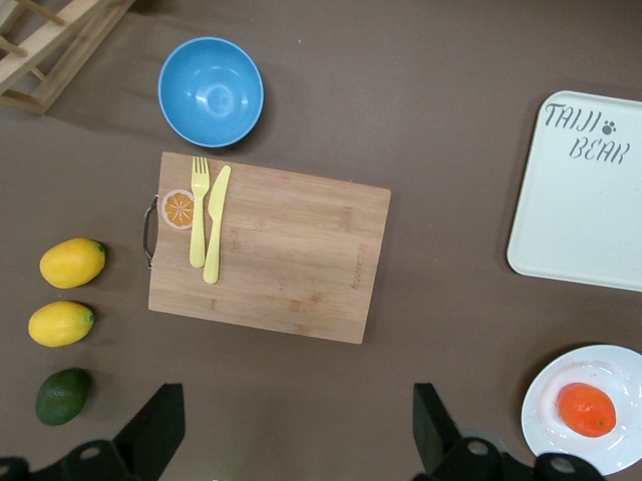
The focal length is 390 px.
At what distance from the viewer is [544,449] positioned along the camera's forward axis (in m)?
0.622

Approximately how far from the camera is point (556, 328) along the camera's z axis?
1.981 ft

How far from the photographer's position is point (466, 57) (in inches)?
21.03

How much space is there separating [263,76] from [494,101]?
12.83 inches

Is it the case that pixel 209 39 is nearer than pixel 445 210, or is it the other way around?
pixel 209 39

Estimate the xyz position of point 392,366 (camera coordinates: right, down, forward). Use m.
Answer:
(0.109, 0.193, 0.614)

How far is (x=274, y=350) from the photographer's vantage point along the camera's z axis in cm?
61.1

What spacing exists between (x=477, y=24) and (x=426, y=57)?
0.081m

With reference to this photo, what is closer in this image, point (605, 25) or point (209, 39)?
point (209, 39)

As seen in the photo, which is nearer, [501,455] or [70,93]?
[501,455]

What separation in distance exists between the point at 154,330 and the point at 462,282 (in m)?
0.483

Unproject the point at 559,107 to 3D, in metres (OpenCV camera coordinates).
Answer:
(0.330, -0.193, 0.542)

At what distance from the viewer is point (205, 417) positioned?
63.3 centimetres

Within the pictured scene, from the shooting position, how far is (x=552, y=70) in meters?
0.536

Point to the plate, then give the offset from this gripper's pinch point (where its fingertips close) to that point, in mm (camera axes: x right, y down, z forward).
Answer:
(614,367), offset (463, 129, 437)

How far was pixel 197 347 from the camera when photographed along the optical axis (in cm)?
61.1

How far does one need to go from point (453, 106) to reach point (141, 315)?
0.560m

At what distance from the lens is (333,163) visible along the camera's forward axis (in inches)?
22.06
